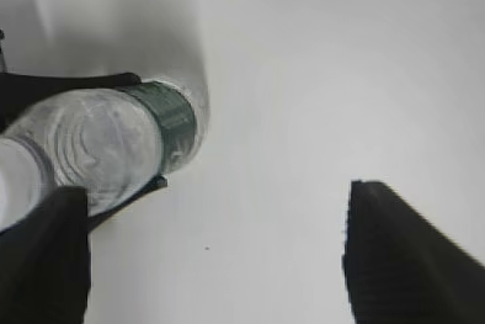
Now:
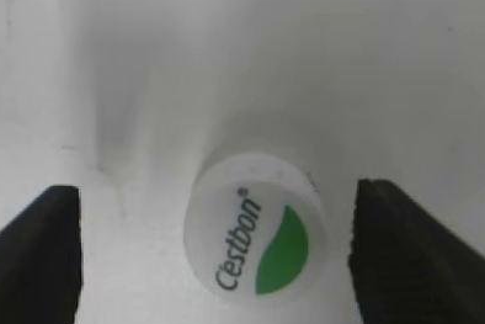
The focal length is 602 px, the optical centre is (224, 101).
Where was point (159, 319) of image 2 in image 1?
out of view
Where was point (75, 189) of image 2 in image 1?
on the gripper
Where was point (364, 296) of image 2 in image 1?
on the gripper
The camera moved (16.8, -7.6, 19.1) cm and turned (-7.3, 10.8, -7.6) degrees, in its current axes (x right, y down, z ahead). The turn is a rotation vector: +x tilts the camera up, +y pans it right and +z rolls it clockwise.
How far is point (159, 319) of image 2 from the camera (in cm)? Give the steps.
Same point in image 1: out of view, so can't triangulate
Estimated depth ≈ 14.3 cm
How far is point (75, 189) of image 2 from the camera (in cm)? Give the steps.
Same point in image 1: it moves with the camera, so can't triangulate
Estimated depth ≈ 11.7 cm
